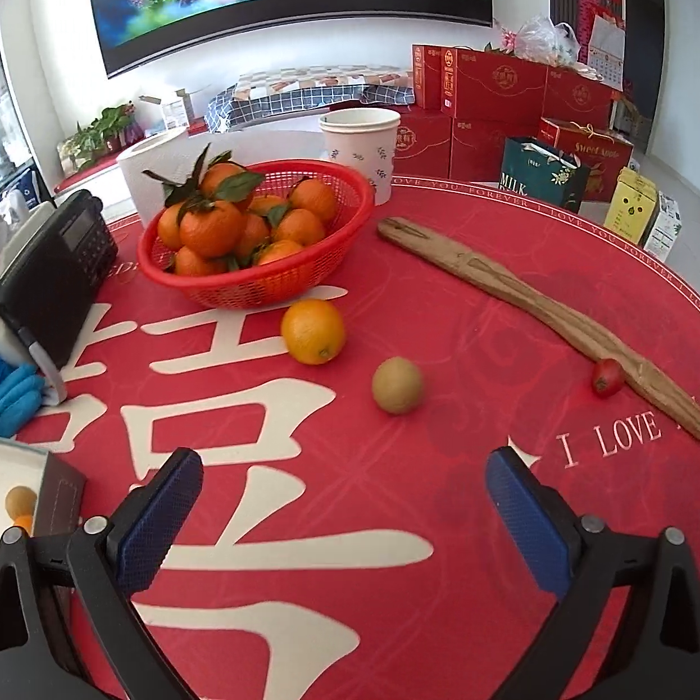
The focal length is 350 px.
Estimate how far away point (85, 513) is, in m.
0.139
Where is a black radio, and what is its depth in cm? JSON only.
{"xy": [81, 262], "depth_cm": 23.0}
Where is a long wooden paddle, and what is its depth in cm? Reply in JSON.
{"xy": [581, 331], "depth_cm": 17.8}
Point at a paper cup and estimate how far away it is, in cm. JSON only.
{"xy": [359, 135], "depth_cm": 23.3}
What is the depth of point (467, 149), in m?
1.074
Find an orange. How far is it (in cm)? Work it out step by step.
Pixel: (312, 328)
Endpoints: (300, 300), (326, 361)
Apparent span = √((326 − 300)² + (361 − 300)²) = 66 px
True span ≈ 3.4 cm
Distance = focal length × true span / apparent span = 350 × 3.4 / 66 = 18.0 cm
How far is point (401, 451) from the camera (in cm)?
15.5
